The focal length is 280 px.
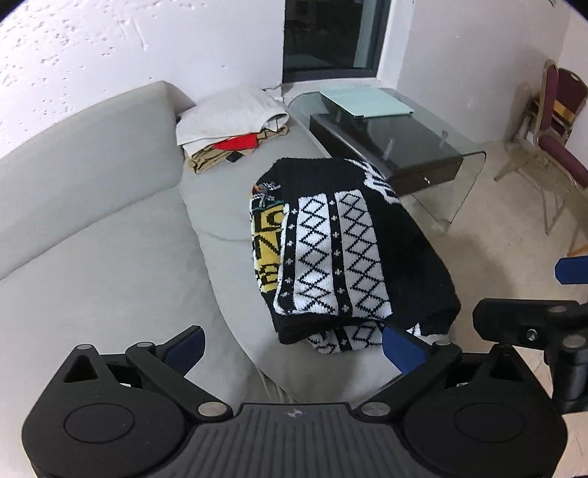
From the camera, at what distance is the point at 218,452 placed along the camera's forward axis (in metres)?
0.042

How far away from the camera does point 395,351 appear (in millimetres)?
120

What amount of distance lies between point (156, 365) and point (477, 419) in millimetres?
93

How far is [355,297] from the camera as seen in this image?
0.294 metres

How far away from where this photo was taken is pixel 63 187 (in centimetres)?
47.6

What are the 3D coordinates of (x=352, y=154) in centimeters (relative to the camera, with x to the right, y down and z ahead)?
(14.7, -21.6, 67.9)

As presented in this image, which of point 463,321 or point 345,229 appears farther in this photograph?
point 463,321

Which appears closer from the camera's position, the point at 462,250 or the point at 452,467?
the point at 452,467

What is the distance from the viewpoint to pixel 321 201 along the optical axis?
0.354 m

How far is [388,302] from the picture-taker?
29.1 cm

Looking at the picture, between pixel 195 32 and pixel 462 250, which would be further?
pixel 462 250

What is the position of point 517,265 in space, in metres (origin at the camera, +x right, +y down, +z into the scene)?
(0.980, 0.095, 0.935)

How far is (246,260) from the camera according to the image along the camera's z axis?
44.1 centimetres

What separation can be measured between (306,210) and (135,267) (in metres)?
0.351

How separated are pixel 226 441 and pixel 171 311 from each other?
0.424m

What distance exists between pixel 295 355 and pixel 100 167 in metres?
0.567

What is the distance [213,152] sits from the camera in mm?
539

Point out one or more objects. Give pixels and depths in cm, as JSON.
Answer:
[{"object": "grey sofa", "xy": [106, 240], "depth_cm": 51.3}]
